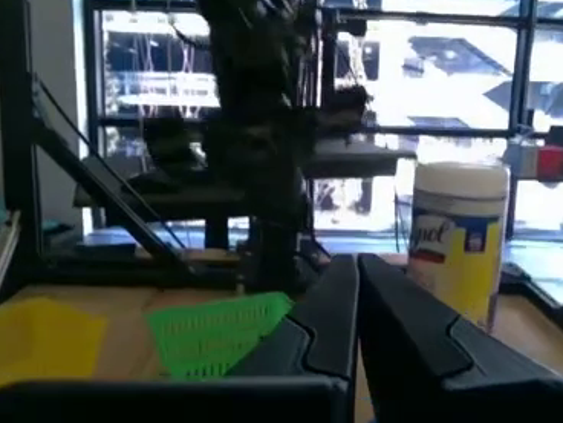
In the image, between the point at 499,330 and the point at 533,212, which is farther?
the point at 533,212

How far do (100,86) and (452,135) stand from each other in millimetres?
2509

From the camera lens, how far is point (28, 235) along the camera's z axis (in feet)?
2.323

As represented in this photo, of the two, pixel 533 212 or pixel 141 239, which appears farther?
pixel 533 212

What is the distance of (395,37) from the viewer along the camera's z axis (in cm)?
339.1

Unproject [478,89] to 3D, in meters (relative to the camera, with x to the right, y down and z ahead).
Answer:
(1.403, -0.867, 3.412)

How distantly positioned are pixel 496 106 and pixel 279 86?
3.442 m

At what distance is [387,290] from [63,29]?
3617 millimetres

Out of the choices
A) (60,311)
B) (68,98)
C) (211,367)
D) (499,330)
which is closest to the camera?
(211,367)

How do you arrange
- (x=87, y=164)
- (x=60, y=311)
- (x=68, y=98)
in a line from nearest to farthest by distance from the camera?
1. (x=60, y=311)
2. (x=87, y=164)
3. (x=68, y=98)

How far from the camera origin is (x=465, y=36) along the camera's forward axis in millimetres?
3353

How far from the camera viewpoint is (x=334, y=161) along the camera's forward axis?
1.139 metres

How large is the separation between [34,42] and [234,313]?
1.475ft

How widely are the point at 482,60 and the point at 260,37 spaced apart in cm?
343.5

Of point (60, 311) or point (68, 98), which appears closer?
point (60, 311)

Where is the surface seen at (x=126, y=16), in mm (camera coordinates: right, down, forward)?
(-1053, -1330, 3381)

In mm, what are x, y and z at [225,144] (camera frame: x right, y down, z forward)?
(-46, -57, 422)

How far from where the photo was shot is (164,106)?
11.462 feet

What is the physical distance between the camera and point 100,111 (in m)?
3.512

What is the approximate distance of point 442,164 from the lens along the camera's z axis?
20.88 inches

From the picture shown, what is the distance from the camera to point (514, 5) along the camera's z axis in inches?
129.64

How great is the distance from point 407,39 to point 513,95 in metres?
0.861

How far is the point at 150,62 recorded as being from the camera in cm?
343.8
